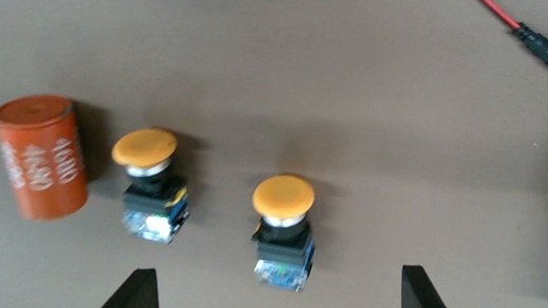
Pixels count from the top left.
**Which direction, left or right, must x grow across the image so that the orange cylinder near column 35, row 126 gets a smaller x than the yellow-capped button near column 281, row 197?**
right

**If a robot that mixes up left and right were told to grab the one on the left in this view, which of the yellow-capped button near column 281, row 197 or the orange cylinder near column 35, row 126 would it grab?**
the yellow-capped button

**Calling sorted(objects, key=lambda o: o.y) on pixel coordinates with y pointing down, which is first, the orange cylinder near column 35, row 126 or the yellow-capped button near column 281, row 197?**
the orange cylinder

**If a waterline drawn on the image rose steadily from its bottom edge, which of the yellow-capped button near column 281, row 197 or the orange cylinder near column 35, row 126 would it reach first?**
the yellow-capped button

